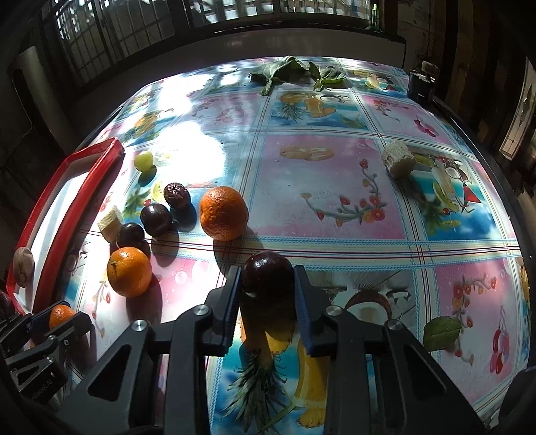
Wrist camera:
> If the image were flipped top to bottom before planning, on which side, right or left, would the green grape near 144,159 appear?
Left
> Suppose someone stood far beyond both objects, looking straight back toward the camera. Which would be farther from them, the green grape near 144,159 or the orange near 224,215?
The orange
